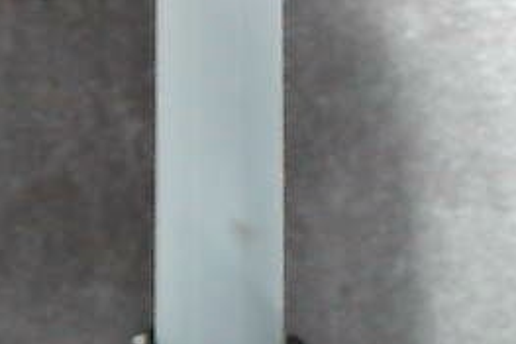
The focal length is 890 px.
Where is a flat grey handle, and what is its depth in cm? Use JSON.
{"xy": [216, 207], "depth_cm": 11.9}
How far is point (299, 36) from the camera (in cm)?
15.9
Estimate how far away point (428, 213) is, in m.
0.16
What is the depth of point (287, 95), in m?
0.16
